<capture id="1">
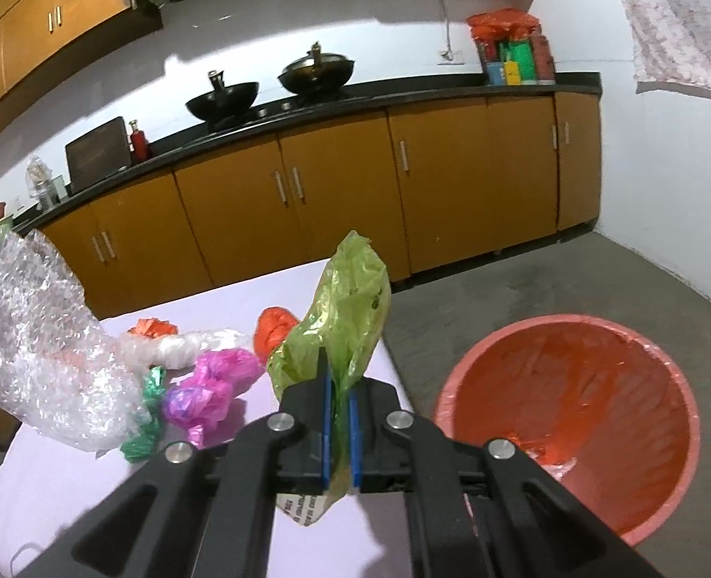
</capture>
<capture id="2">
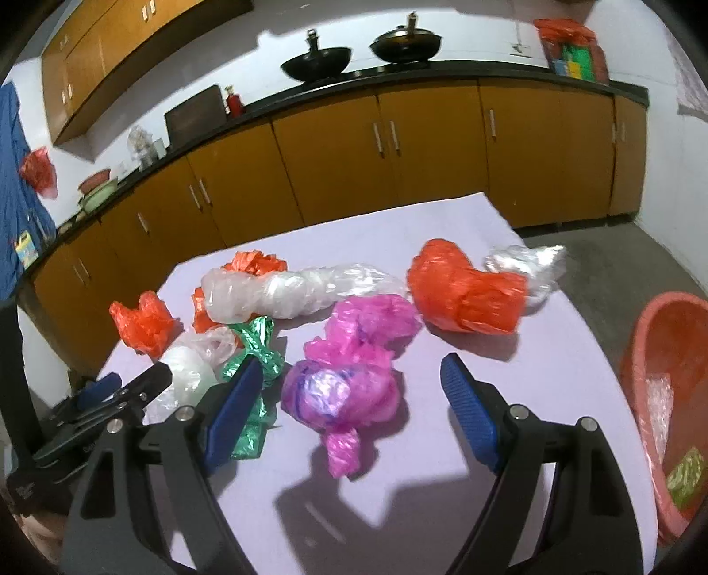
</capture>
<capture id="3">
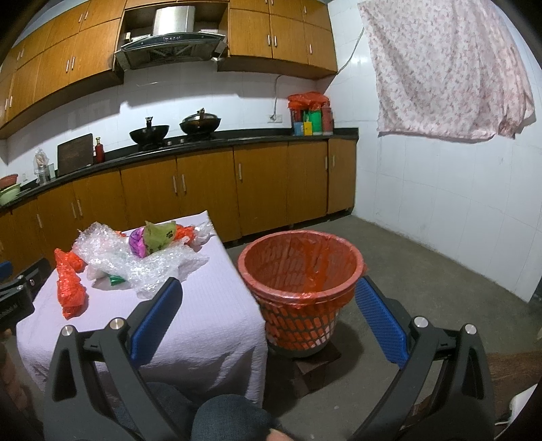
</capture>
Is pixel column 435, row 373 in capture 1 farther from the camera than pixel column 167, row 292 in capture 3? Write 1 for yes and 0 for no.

1

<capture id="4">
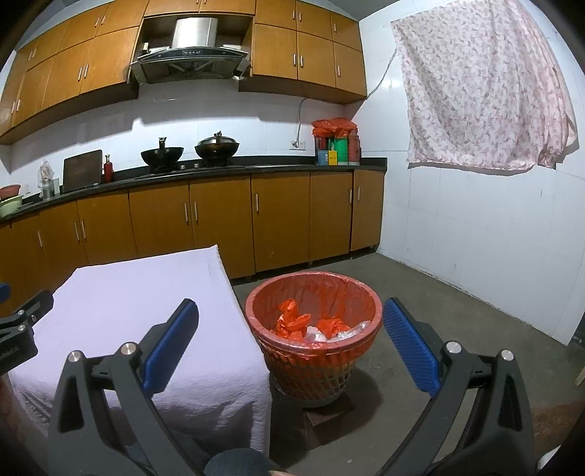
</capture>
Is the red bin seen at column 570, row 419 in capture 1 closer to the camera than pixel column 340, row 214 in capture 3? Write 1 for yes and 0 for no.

1

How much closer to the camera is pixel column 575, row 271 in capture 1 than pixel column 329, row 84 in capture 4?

330 millimeters

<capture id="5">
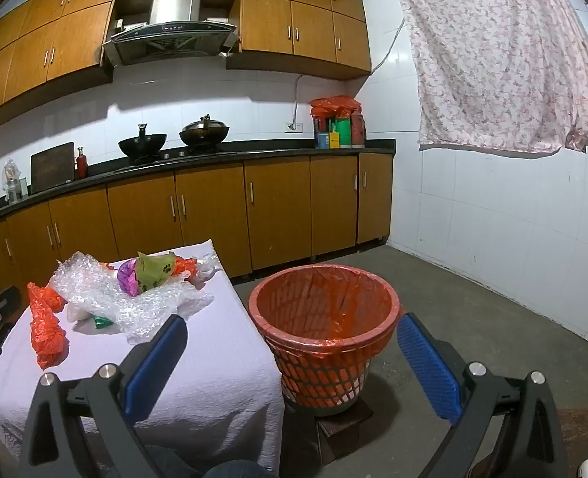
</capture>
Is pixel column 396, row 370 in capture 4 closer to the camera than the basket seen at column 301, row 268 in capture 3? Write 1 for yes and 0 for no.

0

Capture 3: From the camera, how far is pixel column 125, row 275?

335 millimeters

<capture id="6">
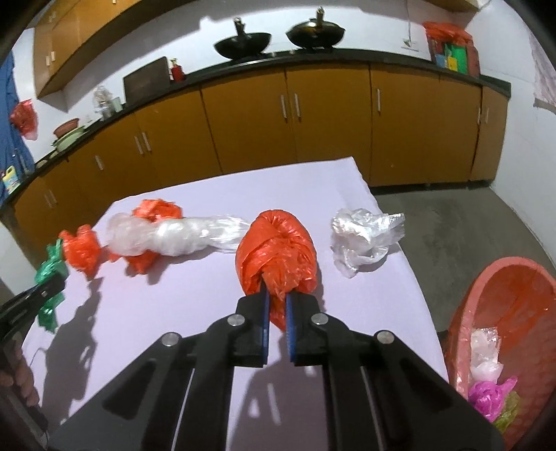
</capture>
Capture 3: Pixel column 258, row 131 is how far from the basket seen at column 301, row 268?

1621 millimeters

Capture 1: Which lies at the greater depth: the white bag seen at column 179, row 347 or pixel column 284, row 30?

pixel column 284, row 30

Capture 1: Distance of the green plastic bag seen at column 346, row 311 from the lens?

115 millimeters

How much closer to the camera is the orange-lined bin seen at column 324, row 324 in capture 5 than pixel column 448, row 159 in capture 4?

563 millimeters

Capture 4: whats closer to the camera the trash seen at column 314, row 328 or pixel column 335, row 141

the trash seen at column 314, row 328

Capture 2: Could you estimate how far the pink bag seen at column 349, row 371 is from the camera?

123 millimeters

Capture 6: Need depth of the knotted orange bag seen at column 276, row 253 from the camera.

120 millimeters

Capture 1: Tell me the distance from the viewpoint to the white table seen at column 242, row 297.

512 millimeters

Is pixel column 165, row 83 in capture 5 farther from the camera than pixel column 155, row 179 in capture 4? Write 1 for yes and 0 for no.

1

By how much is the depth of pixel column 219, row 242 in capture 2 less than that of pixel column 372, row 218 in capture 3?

653 millimeters

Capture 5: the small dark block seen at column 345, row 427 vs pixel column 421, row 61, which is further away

pixel column 421, row 61

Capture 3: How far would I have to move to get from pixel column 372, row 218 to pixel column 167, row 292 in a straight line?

1920 millimeters

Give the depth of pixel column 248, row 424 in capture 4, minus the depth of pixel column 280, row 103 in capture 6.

-545 millimeters

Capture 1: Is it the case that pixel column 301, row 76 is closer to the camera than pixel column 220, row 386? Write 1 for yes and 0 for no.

0

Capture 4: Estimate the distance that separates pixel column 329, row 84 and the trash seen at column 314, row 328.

1827 millimeters

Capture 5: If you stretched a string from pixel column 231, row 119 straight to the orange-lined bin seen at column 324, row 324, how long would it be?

1651 millimeters

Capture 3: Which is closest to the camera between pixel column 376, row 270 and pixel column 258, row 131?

pixel column 376, row 270

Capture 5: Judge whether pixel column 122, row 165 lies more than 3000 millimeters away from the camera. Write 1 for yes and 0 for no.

0

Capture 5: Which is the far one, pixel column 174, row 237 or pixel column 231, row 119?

pixel column 231, row 119

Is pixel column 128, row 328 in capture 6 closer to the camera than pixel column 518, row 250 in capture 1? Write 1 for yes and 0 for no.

1

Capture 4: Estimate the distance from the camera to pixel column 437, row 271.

1394 millimeters

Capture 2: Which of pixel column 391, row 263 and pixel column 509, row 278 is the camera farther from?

pixel column 391, row 263

